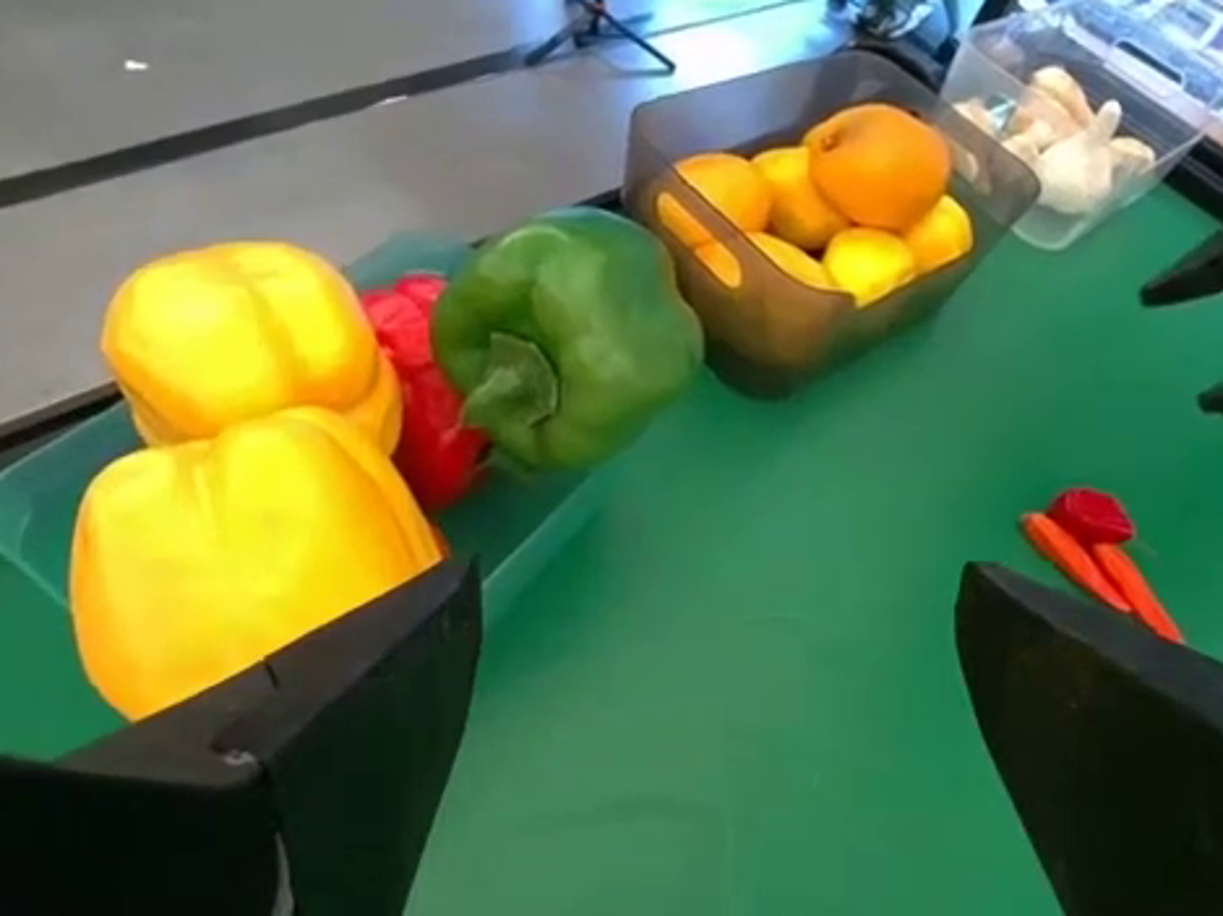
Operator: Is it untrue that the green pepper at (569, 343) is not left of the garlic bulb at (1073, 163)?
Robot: yes
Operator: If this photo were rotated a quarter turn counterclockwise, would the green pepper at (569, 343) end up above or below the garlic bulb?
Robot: below
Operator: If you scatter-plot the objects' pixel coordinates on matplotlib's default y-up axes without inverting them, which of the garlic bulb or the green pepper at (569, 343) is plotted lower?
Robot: the garlic bulb
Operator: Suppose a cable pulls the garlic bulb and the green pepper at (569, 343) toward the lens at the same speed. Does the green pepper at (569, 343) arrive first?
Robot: yes
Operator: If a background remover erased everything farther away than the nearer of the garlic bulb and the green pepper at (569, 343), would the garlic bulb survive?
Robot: no
